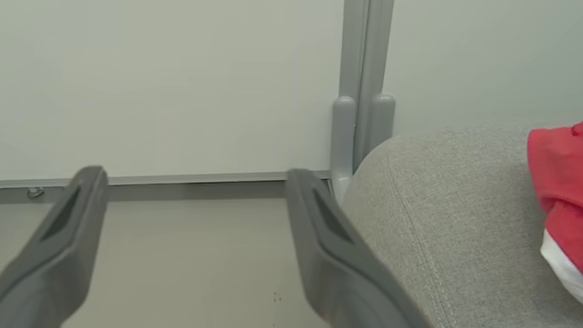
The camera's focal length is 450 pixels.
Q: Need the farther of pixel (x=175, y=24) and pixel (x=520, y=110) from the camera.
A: pixel (x=520, y=110)
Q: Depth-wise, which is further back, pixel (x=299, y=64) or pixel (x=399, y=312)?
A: pixel (x=299, y=64)
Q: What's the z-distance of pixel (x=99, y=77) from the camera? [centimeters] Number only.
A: 79.9
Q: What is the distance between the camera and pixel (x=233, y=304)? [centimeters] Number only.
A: 76.0
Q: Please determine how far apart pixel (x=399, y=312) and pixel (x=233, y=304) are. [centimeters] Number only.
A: 72.8
